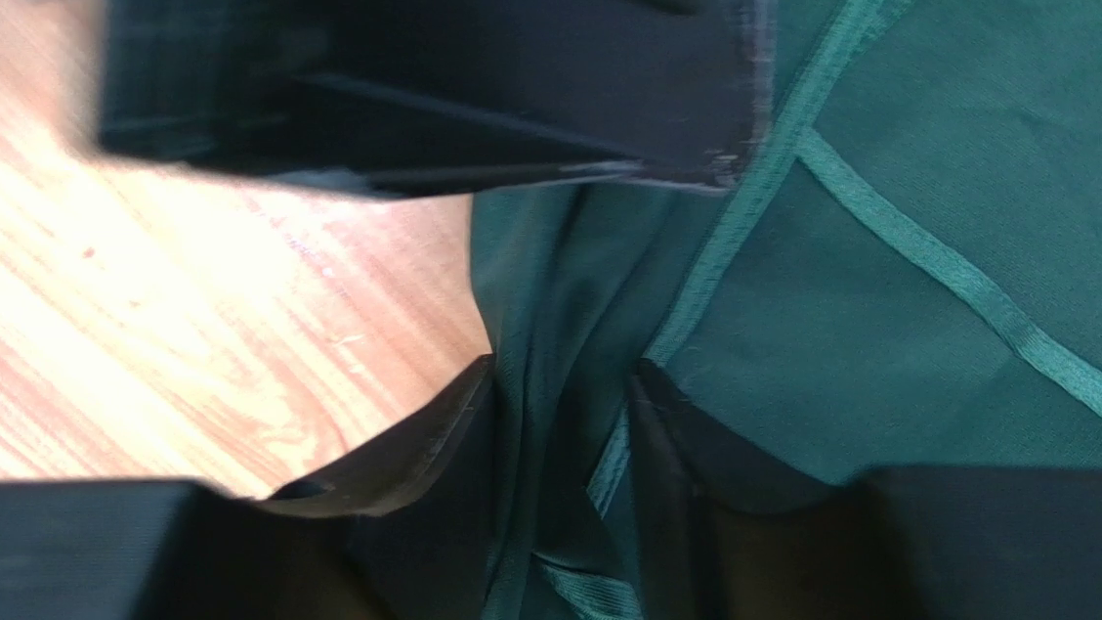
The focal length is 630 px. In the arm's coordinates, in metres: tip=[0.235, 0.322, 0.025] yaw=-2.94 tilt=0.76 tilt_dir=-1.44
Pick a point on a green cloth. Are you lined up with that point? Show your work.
Green cloth: at (921, 304)
Spot straight below the gripper: (561, 370)
Gap right in the picture: about 0.093 m
Gap up in the picture: about 0.015 m
Picture right, in the arm's axes = (cos(yaw), sin(yaw)) = (cos(-2.94), sin(-2.94)) = (-0.980, -0.200)
Picture up, in the arm's axes = (-sin(yaw), cos(yaw)) = (0.200, -0.980)
Move = gap right * picture right + gap up * picture up = 0.093 * (-0.980, -0.200) + 0.015 * (0.200, -0.980) = (-0.088, -0.033) m
New position = tip + move = (0.235, 0.322) + (-0.088, -0.033) = (0.147, 0.289) m
Distance to move = sqrt((-0.088)^2 + (-0.033)^2) = 0.094 m
Lined up (within 0.02 m)? 0.094 >= 0.02, so no
